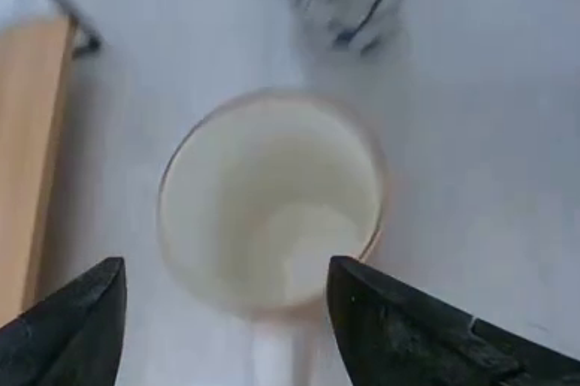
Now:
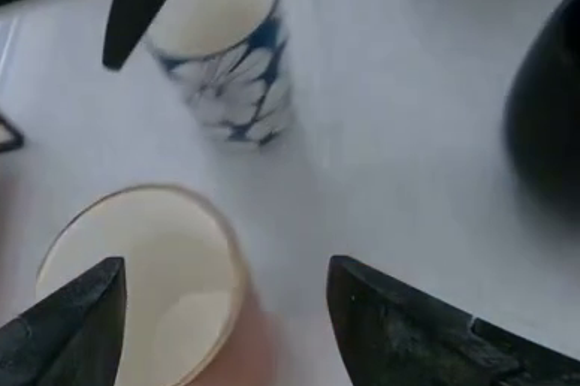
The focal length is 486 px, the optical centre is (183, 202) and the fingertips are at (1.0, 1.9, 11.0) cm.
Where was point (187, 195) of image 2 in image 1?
[323, 105]
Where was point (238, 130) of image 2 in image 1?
[344, 36]
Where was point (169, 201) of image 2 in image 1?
[302, 111]
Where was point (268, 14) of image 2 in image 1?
out of view
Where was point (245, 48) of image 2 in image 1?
out of view
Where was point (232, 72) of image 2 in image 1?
out of view
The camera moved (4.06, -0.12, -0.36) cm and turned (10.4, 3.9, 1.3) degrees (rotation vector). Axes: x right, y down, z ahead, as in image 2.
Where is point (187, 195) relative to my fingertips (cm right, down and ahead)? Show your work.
Same point in image 1: (323, 105)
Lens distortion: small
With the camera's turn undone = (323, 105) rotated by (-10.4, -3.9, -1.3) degrees = (284, 193)
Shift in x = 284 - 187 = 97 px
Pixels from centre = 284 - 183 = 101 px
Depth = (focal length · move right - pixels from centre · move ahead) / shift = (486 · 4.06 - 101 · (-0.36)) / 97 = (1973.16 - (-36.36)) / 97 = 2009.52 / 97 = 20.7 cm
Right of the camera = (x - centre x) · depth / focal length = (187 - 183) · 20.7 / 486 = 0.2 cm
Down from the camera = (y - centre y) · depth / focal length = (195 - 202) · 20.7 / 486 = -0.3 cm
Offset = (right, down, depth) - fingertips = (0.2, -0.3, 20.7) - (1.0, 1.9, 11.0) = (-0.8, -2.2, 9.7) cm
Is that point where the fingertips would close? no
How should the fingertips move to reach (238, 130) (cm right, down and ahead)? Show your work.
Same point in image 1: (344, 36)
Lens distortion: small
With the camera's turn undone = (344, 36) rotated by (-10.4, -3.9, -1.3) degrees = (299, 129)
Shift in x = 299 - 238 = 61 px
Pixels from centre = 299 - 183 = 116 px
Depth = (focal length · move right - pixels from centre · move ahead) / shift = (486 · 4.06 - 116 · (-0.36)) / 61 = (1973.16 - (-41.76)) / 61 = 2014.92 / 61 = 33.0 cm
Right of the camera = (x - centre x) · depth / focal length = (238 - 183) · 33.0 / 486 = 3.7 cm
Down from the camera = (y - centre y) · depth / focal length = (130 - 202) · 33.0 / 486 = -4.9 cm
Offset = (right, down, depth) - fingertips = (3.7, -4.9, 33.0) - (1.0, 1.9, 11.0) = (2.7, -6.8, 22.0) cm
Is that point where the fingertips would close? no
